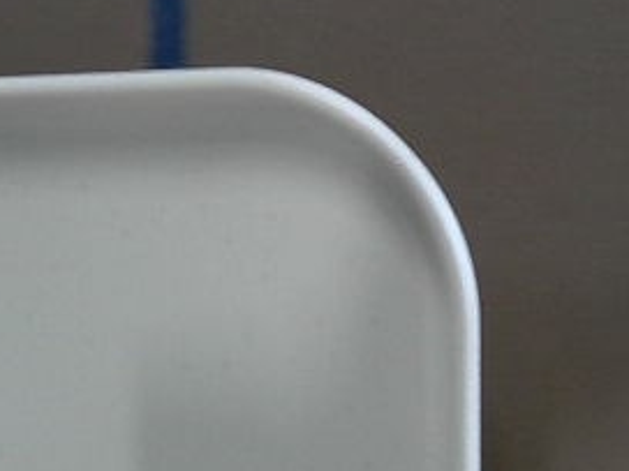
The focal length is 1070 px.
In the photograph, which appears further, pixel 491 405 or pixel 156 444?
pixel 491 405

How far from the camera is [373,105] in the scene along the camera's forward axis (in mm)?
251

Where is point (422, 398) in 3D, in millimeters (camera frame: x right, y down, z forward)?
(17, 26, 168)

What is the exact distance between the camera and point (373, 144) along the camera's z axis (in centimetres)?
17.0

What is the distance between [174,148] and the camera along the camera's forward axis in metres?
0.179

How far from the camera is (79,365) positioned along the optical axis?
0.184 metres

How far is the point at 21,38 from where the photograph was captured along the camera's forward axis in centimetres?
28.8

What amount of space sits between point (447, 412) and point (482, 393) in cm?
7.9

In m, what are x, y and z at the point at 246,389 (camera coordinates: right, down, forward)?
(-0.011, 0.025, 0.176)

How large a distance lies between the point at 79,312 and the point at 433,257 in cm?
6.1

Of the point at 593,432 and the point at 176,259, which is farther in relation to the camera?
the point at 593,432

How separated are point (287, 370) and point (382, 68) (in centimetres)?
10.0

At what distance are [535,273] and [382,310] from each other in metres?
0.078

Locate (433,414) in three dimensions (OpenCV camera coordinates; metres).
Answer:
(0.019, 0.028, 0.167)

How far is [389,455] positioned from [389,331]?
0.020 metres

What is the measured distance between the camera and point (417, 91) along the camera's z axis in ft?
0.811

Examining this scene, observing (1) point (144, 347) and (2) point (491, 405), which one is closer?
(1) point (144, 347)

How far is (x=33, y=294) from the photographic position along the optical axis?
0.610 feet

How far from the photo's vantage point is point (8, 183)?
0.613 feet

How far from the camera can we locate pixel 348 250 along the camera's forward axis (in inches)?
6.77

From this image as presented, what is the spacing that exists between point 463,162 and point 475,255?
21mm
